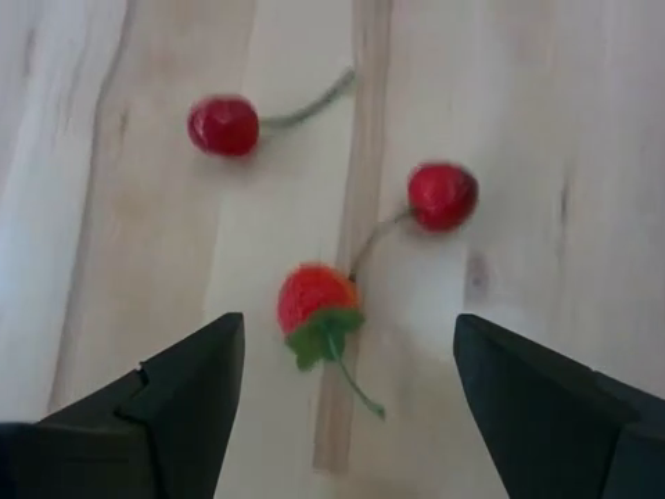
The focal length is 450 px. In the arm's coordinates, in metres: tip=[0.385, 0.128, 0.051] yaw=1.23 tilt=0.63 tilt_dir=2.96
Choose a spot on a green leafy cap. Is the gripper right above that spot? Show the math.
Green leafy cap: pixel (323, 337)
Spot straight below the gripper: (355, 345)
Error right in the picture: about -0.009 m
Error up in the picture: about 0.001 m
Picture right, in the arm's axes = (cos(yaw), sin(yaw)) = (cos(1.23), sin(1.23)) = (0.334, 0.942)
Picture up, in the arm's axes = (-sin(yaw), cos(yaw)) = (-0.942, 0.334)
Move = error right * picture right + error up * picture up = -0.009 * (0.334, 0.942) + 0.001 * (-0.942, 0.334) = (-0.004, -0.008) m
New position = tip + move = (0.385, 0.128) + (-0.004, -0.008) = (0.381, 0.120) m
Length of the move = sqrt((-0.004)^2 + (-0.008)^2) = 0.009 m
Lined up (within 0.02 m)? 0.009 < 0.02, so yes
